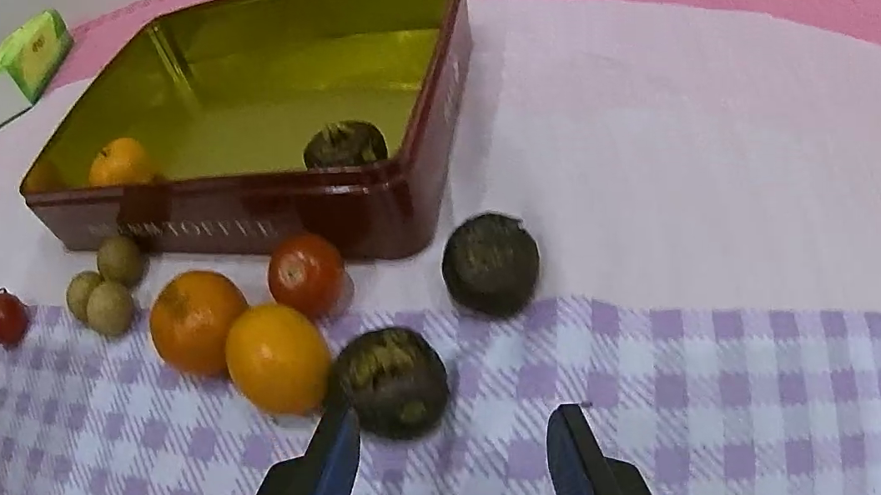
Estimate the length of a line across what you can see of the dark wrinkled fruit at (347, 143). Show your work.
Real size ≈ 3.7 cm
Opposite edges: (304, 149), (385, 139)
Size in pixels = √((385 − 304)² + (149 − 139)²) = 82 px
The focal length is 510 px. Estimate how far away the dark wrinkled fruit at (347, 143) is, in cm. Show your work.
Distance = focal length × real size / size in pixels = 510 × 3.7 / 82 = 23.0 cm
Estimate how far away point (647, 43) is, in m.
0.275
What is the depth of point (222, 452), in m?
0.174
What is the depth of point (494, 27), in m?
0.297
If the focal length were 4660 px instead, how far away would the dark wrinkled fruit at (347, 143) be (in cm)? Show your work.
Distance = focal length × real size / size in pixels = 4660 × 3.7 / 82 = 210.3 cm
